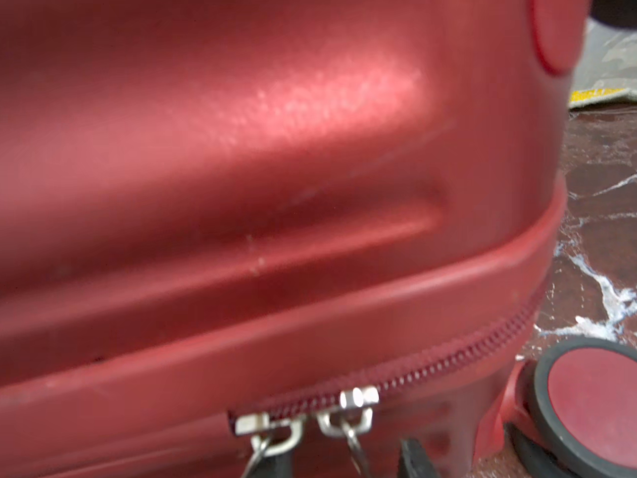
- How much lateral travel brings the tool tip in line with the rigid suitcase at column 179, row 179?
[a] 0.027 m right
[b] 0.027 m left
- [b]
